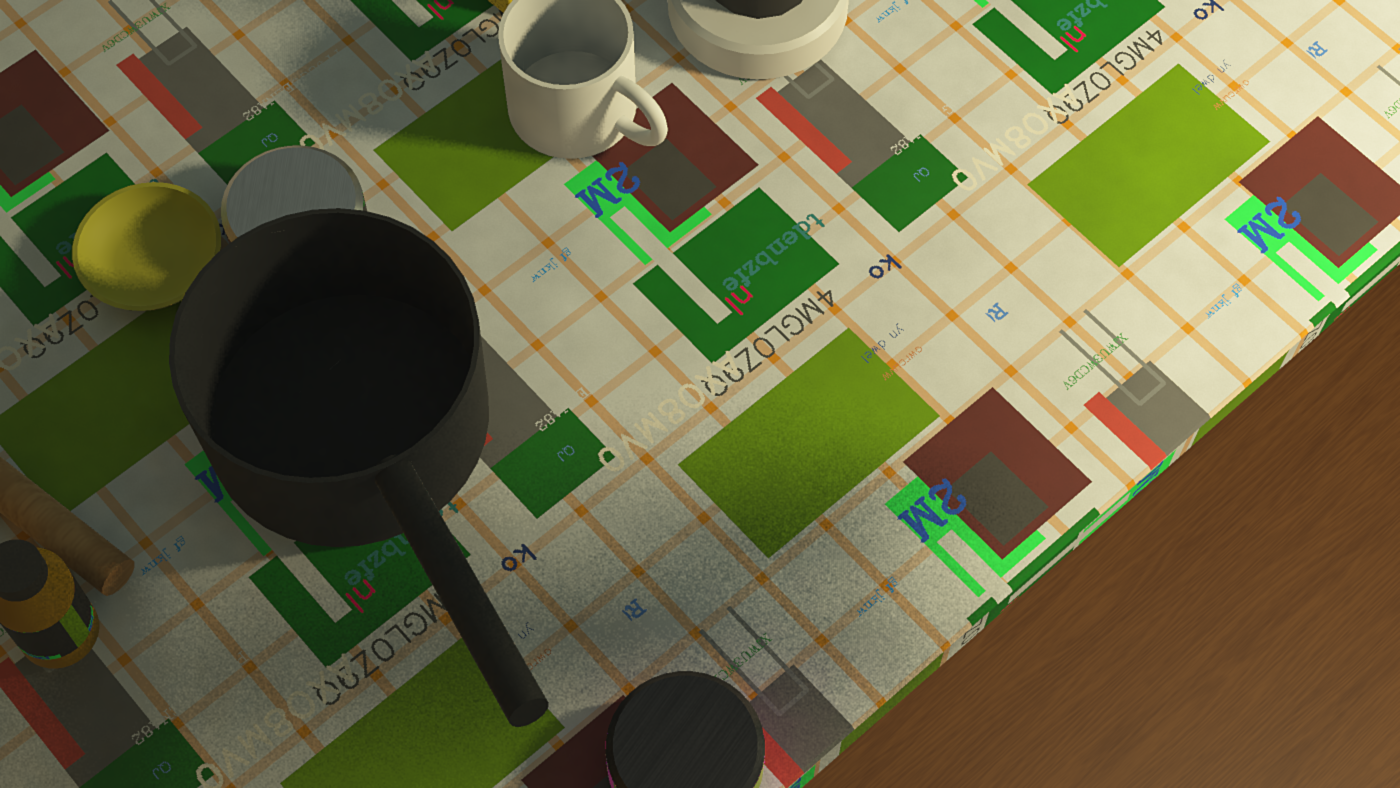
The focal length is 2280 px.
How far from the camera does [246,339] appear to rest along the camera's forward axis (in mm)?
1349

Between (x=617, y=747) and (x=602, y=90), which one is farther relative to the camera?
(x=602, y=90)

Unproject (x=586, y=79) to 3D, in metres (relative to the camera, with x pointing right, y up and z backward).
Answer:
(-0.071, 0.198, -1.434)

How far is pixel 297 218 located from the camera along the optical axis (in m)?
1.284

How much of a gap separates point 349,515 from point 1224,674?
3.457 feet

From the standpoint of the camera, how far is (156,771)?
1.238m

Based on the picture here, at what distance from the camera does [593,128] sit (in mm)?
1387

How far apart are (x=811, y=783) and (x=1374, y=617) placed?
0.539m

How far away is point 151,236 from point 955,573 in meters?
0.525

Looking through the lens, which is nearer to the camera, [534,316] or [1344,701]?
[534,316]

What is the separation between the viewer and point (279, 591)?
128.4cm

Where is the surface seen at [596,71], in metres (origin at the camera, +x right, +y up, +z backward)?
(-0.065, 0.203, -1.436)

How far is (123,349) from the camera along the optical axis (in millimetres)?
1353

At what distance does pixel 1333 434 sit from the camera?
2157 millimetres

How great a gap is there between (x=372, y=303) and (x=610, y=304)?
0.467ft

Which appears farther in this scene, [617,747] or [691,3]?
[691,3]

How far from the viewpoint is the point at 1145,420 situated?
4.373 feet
